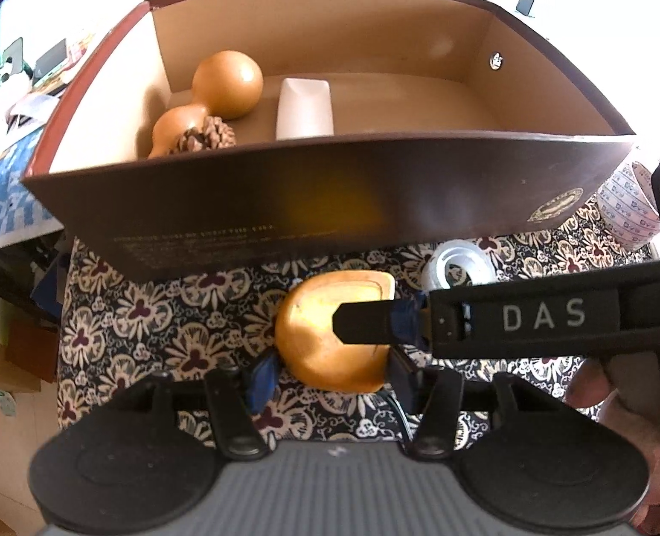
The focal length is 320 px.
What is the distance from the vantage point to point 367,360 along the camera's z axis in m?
0.136

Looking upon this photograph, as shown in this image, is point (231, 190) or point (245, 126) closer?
point (231, 190)

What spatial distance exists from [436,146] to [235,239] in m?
0.090

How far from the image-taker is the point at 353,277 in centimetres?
15.3

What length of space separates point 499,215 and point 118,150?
227mm

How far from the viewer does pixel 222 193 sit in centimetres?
9.9

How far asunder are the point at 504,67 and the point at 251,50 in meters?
0.224

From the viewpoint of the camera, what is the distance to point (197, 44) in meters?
0.199

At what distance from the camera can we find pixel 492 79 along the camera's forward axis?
0.237 meters

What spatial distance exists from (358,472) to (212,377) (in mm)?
57

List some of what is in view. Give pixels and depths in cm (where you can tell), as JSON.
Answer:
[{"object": "golden square dish", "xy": [313, 334], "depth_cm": 14.2}, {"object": "printed tape roll", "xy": [629, 206]}, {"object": "wooden gourd", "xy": [228, 84], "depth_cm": 18.6}, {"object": "brown shoebox", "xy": [330, 197], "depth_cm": 11.4}, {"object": "white block", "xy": [304, 108], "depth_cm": 20.8}, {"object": "pine cone", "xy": [208, 135], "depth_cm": 15.7}]

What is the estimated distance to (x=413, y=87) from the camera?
26.1 centimetres

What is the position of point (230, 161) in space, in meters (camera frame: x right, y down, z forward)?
(-0.028, -0.030, 0.084)

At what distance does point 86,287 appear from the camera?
0.165 m

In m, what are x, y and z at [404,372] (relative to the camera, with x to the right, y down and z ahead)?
(0.026, 0.037, 0.106)

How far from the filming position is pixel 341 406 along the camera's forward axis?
15.1 cm

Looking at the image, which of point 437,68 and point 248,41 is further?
point 437,68

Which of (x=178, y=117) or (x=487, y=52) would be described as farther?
(x=487, y=52)
